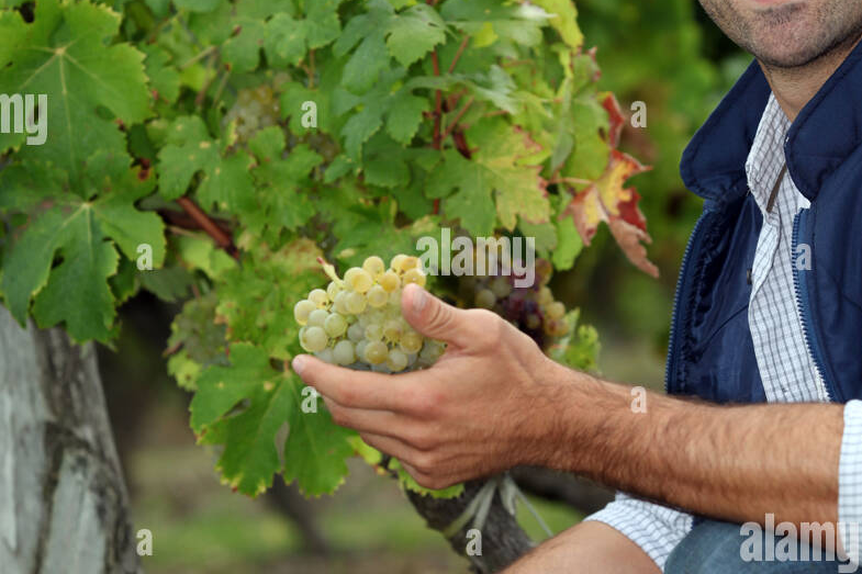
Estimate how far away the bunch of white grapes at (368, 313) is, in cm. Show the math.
Edge pixels: (300, 347), (443, 347)
True size: about 7.9 cm
Size in pixels = 443 - 300 = 143 px
Focal length: about 4030 px
Depth = focal length * true size / size in pixels = 4030 * 7.9 / 143 = 222.6 cm
